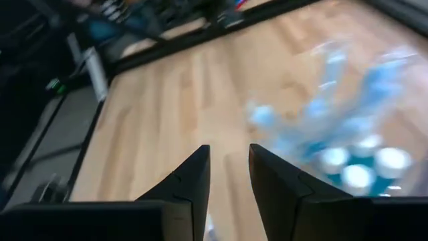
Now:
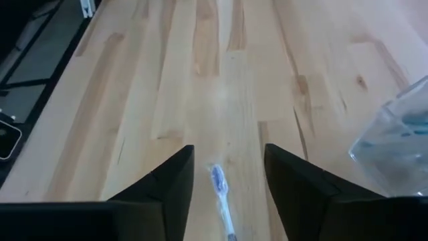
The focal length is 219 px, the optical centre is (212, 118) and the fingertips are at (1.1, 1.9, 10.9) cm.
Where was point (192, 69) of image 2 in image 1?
[179, 129]
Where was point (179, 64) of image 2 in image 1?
[170, 125]
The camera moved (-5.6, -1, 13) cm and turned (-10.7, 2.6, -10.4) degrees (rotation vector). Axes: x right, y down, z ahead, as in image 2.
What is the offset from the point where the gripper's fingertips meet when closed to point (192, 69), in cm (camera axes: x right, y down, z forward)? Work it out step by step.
In image 1: (179, 129)
Lens distortion: small
With the camera's turn undone = (179, 129) rotated by (10.7, -2.6, 10.4) degrees = (171, 81)
Disparity in x = 171 − 192 = -21 px
Pixels from centre = 171 − 212 = -41 px
Depth = (focal length × move right − pixels from centre × move ahead) / disparity = (219 × (-5.6) − (-41) × 13) / (-21) = (-1226.4 − (-533)) / (-21) = -693.4 / (-21) = 33.0 cm
Right of the camera ≈ -3.2 cm
Down from the camera ≈ -7.4 cm
Offset = (right, down, depth) − fingertips = (-3.2, -7.4, 33.0) − (1.1, 1.9, 10.9) = (-4.3, -9.3, 22.1) cm
Would the fingertips close on that exact spot? no
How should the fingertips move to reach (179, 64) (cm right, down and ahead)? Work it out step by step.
In image 1: (170, 125)
Lens distortion: small
With the camera's turn undone = (170, 125) rotated by (10.7, -2.6, 10.4) degrees = (162, 75)
Disparity in x = 162 − 179 = -17 px
Pixels from centre = 162 − 212 = -50 px
Depth = (focal length × move right − pixels from centre × move ahead) / disparity = (219 × (-5.6) − (-50) × 13) / (-17) = (-1226.4 − (-650)) / (-17) = -576.4 / (-17) = 33.9 cm
Right of the camera = (x − centre x) × depth / focal length = (179 − 212) × 33.9 / 219 = -5.1 cm
Down from the camera = (y − centre y) × depth / focal length = (64 − 118) × 33.9 / 219 = -8.4 cm
Offset = (right, down, depth) − fingertips = (-5.1, -8.4, 33.9) − (1.1, 1.9, 10.9) = (-6.2, -10.3, 23.0) cm
Would the fingertips close on that exact spot? no
